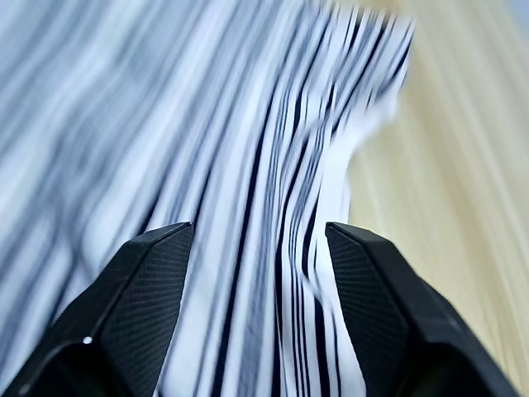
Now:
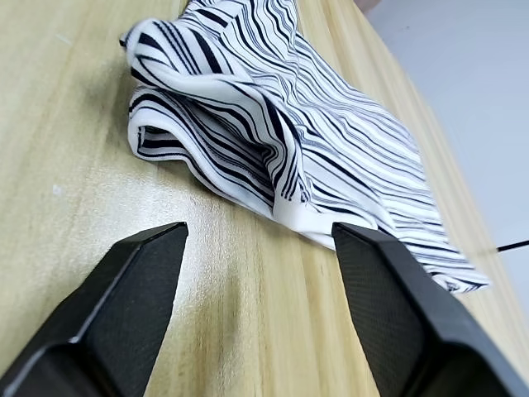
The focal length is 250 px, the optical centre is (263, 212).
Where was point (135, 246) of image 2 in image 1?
on the gripper
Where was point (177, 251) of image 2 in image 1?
on the gripper
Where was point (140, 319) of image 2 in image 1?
on the gripper
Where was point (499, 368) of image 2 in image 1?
on the gripper
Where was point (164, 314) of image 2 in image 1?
on the gripper
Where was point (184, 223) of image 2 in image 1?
on the gripper
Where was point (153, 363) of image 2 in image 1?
on the gripper
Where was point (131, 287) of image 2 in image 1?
on the gripper
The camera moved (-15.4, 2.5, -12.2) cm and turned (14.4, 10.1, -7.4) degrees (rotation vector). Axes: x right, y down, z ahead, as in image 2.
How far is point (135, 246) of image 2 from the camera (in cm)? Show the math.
Same point in image 1: it moves with the camera, so can't triangulate
Estimated depth ≈ 7.1 cm
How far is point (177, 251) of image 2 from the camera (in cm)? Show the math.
Same point in image 1: it moves with the camera, so can't triangulate
Estimated depth ≈ 9.8 cm
